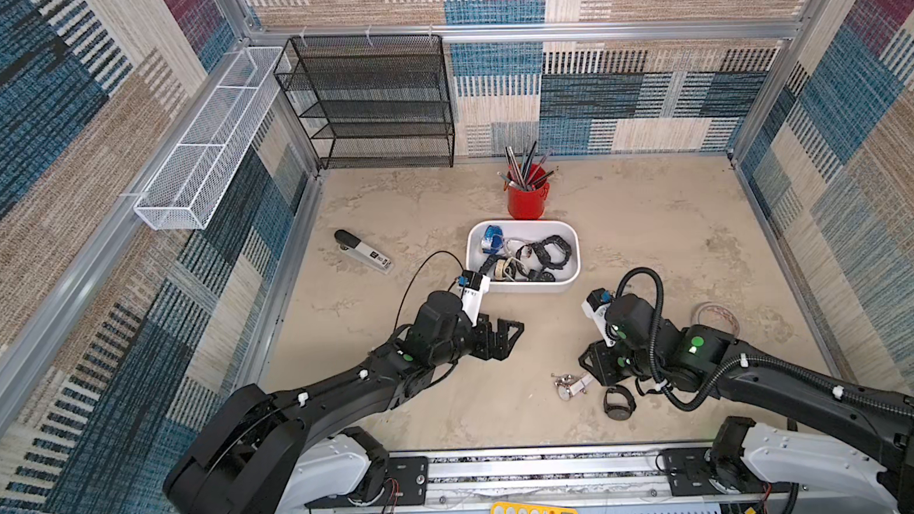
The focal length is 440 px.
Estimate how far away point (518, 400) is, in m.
0.836
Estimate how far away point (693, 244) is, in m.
1.056
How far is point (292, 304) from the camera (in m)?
0.973
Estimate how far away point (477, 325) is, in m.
0.761
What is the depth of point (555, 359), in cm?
88.7
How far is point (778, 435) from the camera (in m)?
0.619
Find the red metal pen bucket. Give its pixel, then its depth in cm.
(527, 184), 106.8 cm
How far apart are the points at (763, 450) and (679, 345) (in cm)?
18.6
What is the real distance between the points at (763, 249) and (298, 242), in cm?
112.8
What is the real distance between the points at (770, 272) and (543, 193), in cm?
55.2
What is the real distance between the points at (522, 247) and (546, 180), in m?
0.168
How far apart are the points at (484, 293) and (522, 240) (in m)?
0.262
